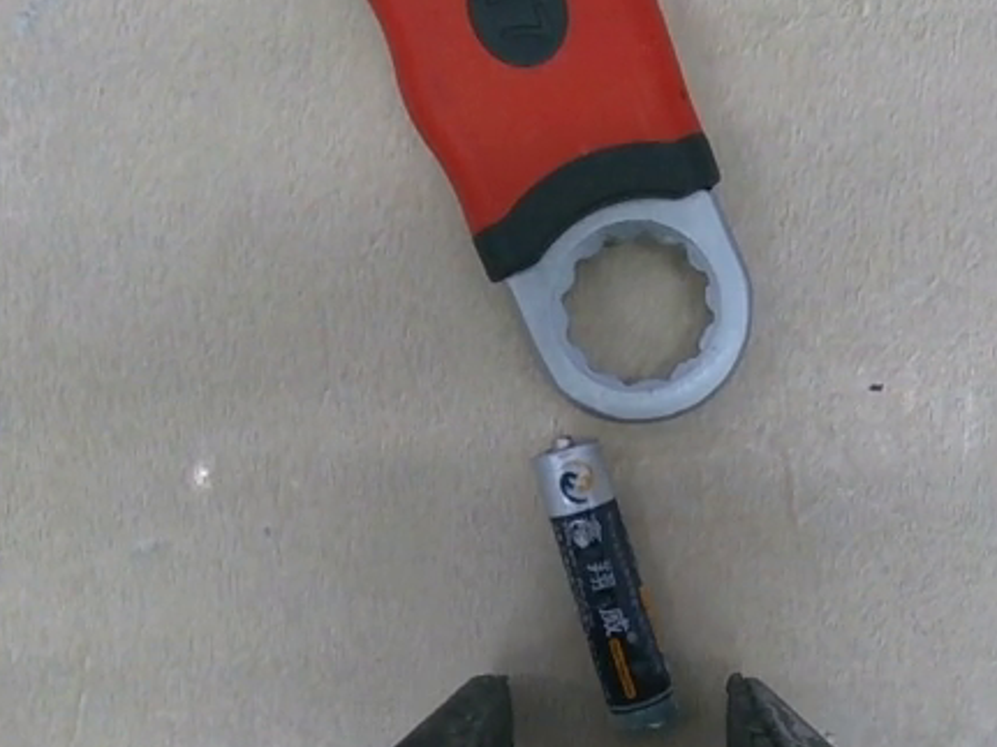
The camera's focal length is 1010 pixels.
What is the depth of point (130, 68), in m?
0.14
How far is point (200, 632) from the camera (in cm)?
15.1
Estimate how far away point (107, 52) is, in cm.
13.9
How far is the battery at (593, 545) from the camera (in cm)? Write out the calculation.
Real size ≈ 4.3 cm
Edges: (560, 438), (649, 723)
Apparent size = √((649 - 560)² + (723 - 438)²) = 299 px
Distance from the camera = focal length · real size / apparent size = 1010 · 4.3 / 299 = 14.5 cm
